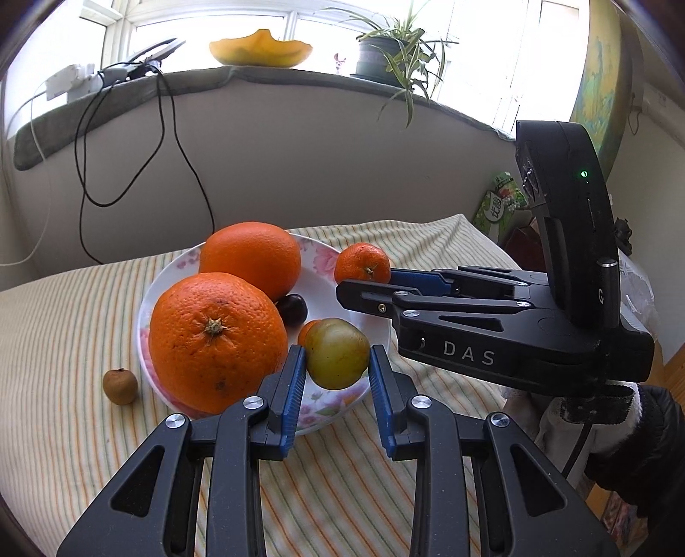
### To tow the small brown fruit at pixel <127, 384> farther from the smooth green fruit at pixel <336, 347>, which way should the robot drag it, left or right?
left

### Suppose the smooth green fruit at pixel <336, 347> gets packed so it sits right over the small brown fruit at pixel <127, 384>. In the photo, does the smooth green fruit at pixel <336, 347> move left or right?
left

